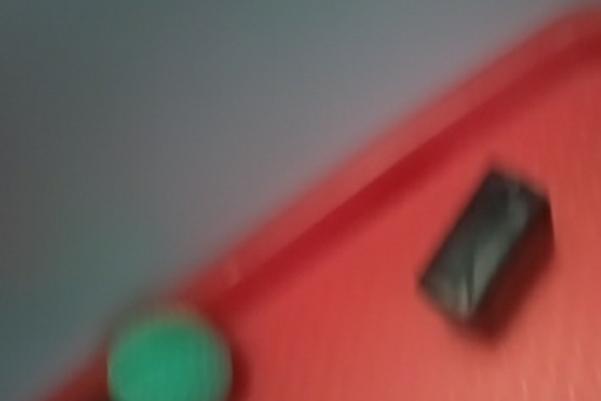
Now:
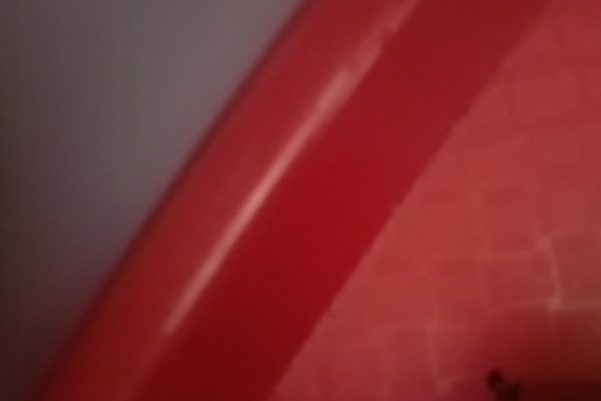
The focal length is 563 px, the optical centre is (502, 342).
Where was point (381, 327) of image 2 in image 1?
[444, 186]
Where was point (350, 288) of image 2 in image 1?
[439, 171]
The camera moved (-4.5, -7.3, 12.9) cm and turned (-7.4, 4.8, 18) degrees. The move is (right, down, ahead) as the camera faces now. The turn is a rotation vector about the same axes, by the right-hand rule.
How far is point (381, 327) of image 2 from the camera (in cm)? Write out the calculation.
Match in image 1: (444, 186)
Lens distortion: small
Corrected for the turn = (444, 186) rotated by (7.4, -4.8, -18) degrees = (333, 138)
Parallax in y = 138 − 327 = -189 px
Pixels from centre = 138 − 342 = -204 px
Depth = (focal length × move down − pixels from centre × move ahead) / parallax = (563 × (-7.3) − (-204) × 12.9) / (-189) = (-4109.9 − (-2631.6)) / (-189) = -1478.3 / (-189) = 7.8 cm
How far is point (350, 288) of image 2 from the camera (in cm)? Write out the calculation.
Match in image 1: (439, 171)
Lens distortion: small
Corrected for the turn = (439, 171) rotated by (7.4, -4.8, -18) degrees = (322, 123)
Parallax in y = 123 − 288 = -165 px
Pixels from centre = 123 − 342 = -219 px
Depth = (focal length × move down − pixels from centre × move ahead) / parallax = (563 × (-7.3) − (-219) × 12.9) / (-165) = (-4109.9 − (-2825.1)) / (-165) = -1284.8 / (-165) = 7.8 cm
